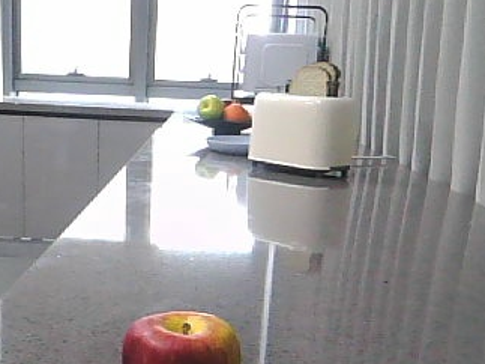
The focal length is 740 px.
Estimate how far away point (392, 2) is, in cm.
205.7
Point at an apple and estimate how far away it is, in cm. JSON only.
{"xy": [182, 357], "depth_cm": 41.2}
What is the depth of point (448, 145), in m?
1.551
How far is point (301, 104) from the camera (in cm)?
158.9
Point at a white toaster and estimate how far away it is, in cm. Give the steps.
Pixel: (301, 133)
Endpoints: (249, 130), (355, 135)
Size in the image = √((355 - 249)² + (135 - 130)²) = 106 px
Real size ≈ 23.8 cm
Distance from the camera = focal length · real size / size in the image = 740 · 23.8 / 106 = 166.2 cm
